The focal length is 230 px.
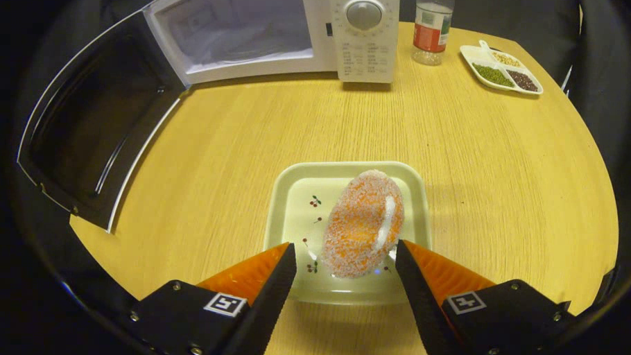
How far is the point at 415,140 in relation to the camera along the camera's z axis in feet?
0.772

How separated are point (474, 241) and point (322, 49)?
12.86 inches

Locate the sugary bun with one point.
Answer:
[363,225]

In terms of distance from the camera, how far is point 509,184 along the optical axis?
0.589 ft

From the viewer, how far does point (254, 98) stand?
1.066ft

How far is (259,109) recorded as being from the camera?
0.306 m

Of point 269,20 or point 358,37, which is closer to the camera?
point 358,37

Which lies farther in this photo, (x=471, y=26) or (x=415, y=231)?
(x=471, y=26)

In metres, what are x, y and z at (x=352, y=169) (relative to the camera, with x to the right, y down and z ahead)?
(0.038, -0.009, 0.224)

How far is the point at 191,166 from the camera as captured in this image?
27.7cm

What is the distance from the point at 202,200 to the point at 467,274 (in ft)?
0.885

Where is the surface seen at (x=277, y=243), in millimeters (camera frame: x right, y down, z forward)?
(-38, 71, 202)

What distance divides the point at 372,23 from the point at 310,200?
228 mm

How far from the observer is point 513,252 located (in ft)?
0.472

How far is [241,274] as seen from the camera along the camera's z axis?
109mm

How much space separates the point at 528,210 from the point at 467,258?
10.0cm

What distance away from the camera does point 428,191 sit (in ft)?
0.666

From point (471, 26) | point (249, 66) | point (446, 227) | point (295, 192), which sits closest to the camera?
point (446, 227)
